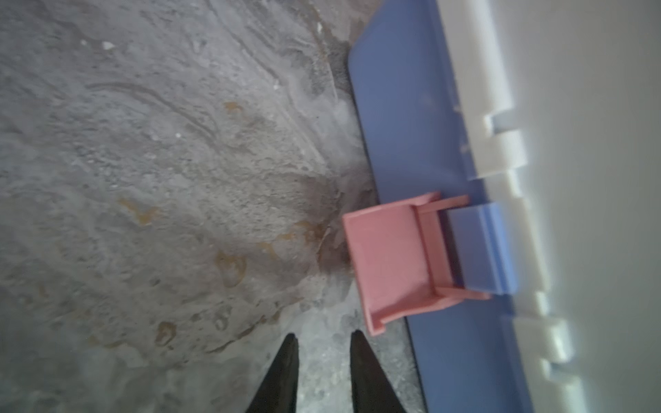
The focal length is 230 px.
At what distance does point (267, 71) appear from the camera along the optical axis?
5.11 inches

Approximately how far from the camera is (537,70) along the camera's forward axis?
72mm

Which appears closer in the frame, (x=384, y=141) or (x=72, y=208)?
(x=72, y=208)

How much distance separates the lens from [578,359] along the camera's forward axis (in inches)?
3.01

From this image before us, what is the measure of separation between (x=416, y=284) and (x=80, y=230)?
14.0 centimetres

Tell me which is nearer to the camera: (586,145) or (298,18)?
(586,145)

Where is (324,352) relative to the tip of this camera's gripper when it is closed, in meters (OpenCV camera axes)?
(0.001, 0.020, 0.031)

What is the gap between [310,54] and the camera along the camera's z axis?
144mm

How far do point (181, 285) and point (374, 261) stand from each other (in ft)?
0.278

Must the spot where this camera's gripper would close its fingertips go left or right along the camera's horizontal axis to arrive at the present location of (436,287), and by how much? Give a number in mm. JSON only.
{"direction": "right", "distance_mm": 53}

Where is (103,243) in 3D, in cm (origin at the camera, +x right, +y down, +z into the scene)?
(-8.6, 1.1, 9.0)

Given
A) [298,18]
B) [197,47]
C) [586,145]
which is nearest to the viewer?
[586,145]

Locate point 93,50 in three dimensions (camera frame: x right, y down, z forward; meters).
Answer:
(-0.095, -0.063, 0.096)

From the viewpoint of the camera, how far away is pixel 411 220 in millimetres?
111

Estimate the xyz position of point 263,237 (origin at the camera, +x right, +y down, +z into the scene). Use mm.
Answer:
(-31, 12, 118)

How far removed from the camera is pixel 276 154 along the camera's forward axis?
126 mm

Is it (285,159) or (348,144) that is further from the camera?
(348,144)

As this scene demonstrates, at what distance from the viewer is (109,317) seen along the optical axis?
0.088 m

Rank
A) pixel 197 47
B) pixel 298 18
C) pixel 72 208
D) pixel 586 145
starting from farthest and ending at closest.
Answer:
pixel 298 18
pixel 197 47
pixel 72 208
pixel 586 145

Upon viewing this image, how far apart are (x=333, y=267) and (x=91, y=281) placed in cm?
10.5

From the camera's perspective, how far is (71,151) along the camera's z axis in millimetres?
89

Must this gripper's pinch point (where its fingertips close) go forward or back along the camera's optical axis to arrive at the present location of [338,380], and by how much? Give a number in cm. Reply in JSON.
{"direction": "forward", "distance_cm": 3.3}

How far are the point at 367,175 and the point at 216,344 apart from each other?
4.74 inches

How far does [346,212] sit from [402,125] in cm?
5.5

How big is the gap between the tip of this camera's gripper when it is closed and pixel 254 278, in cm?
4.4

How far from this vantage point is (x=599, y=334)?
7.1 centimetres

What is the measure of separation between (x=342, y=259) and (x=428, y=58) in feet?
0.336
